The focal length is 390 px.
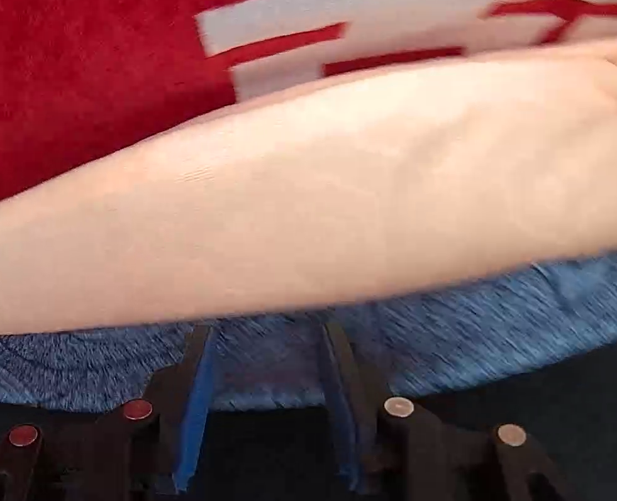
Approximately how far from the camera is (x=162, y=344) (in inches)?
6.46

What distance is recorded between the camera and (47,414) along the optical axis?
16.3cm

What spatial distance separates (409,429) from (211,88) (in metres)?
0.131

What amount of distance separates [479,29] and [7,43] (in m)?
0.177

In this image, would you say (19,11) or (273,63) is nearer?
(19,11)

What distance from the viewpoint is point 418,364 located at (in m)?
0.146

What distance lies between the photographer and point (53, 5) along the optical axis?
0.084m

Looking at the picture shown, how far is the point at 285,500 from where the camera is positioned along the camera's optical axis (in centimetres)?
13.0

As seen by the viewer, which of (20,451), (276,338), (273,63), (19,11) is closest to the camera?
(20,451)

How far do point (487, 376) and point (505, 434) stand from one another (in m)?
0.073

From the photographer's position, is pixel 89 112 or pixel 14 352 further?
pixel 14 352

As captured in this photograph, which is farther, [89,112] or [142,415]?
[89,112]

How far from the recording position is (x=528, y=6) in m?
0.111

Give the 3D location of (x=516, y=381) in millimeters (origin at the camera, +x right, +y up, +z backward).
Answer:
(87, -54, -137)

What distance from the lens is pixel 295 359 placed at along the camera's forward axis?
15.4 cm

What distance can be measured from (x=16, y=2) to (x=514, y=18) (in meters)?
0.181

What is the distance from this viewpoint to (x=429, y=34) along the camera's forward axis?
0.126 meters

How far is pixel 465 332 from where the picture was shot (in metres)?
0.146

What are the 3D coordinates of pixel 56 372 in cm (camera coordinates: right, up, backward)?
(-13.4, -6.8, -16.9)

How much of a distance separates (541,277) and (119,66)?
186 mm

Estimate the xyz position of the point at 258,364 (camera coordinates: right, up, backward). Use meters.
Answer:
(-0.020, -0.048, -0.155)

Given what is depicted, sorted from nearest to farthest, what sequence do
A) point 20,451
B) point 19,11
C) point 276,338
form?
point 20,451
point 19,11
point 276,338

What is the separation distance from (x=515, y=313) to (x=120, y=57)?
181 mm
